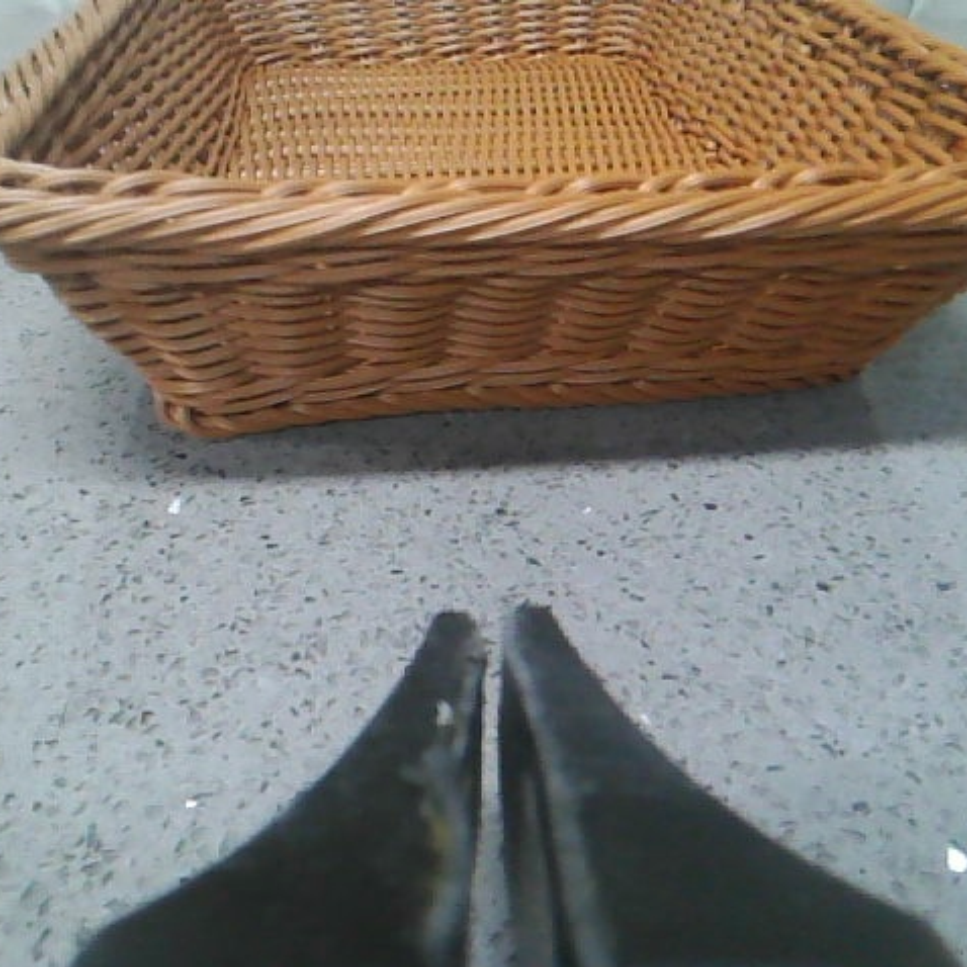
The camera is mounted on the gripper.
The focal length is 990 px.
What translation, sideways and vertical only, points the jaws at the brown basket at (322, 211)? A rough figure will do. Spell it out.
Left by three centimetres; up by five centimetres.
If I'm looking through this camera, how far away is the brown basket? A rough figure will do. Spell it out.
Eighteen centimetres.
